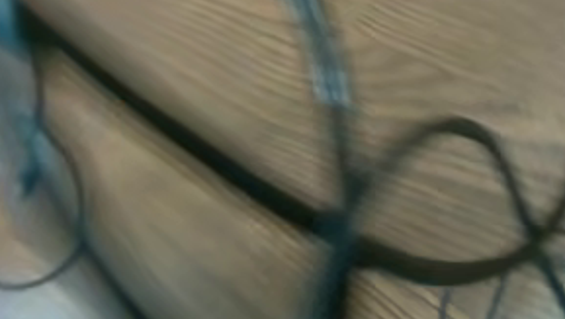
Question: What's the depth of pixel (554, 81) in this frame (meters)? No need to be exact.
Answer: 0.35 m

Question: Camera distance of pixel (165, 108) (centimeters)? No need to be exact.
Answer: 54 cm

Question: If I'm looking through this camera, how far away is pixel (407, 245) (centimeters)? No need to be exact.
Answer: 37 cm

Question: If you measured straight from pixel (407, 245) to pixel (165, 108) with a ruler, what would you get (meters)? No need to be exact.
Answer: 0.25 m

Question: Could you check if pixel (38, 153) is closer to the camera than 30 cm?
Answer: No

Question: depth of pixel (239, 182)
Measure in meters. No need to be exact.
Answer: 0.47 m

